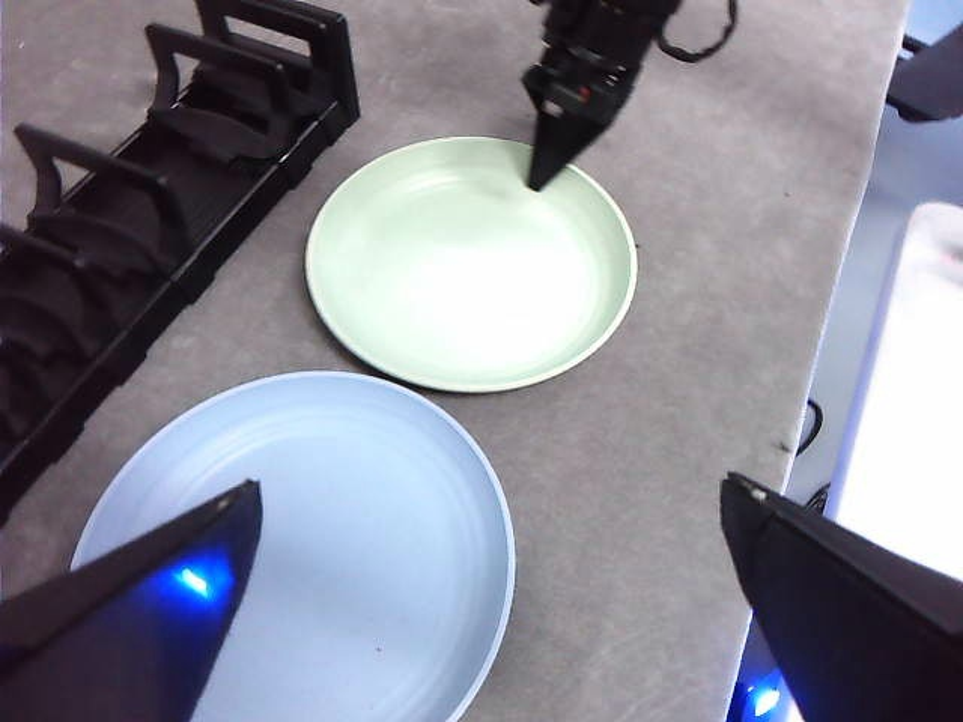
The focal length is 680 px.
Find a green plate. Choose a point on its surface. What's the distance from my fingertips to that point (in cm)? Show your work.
Where the fingertips would meet: at (492, 500), depth ~ 13.3 cm
Green plate: at (465, 271), depth ~ 43.7 cm
Ahead = object depth - fingertip depth = 43.7 - 13.3 = 30.4 cm
Right of the fingertips ~ -1.8 cm
Down from the fingertips ~ -8.5 cm
Total distance = sqrt(ahead**2 + right**2 + down**2) = sqrt(30.4**2 + (-1.8)**2 + (-8.5)**2) = 31.6 cm
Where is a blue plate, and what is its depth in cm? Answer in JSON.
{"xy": [303, 557], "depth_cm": 33.5}
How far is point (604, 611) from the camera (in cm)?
32.8
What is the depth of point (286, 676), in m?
0.31
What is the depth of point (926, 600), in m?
0.08
